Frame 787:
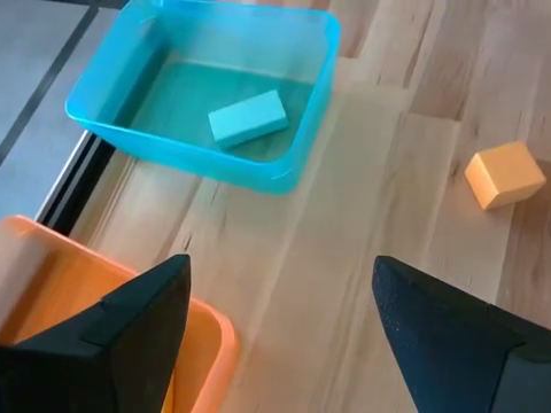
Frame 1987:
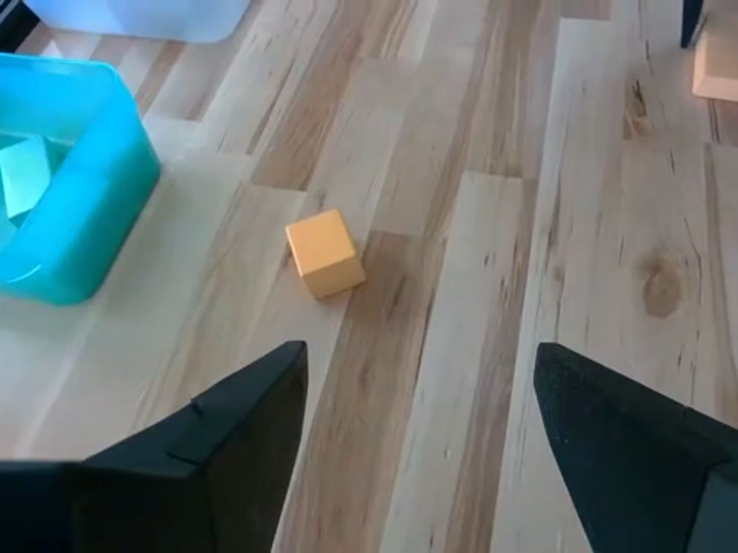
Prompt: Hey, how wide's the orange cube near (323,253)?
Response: 3.0 cm

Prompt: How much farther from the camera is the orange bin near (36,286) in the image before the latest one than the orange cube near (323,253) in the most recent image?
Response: 5.8 cm

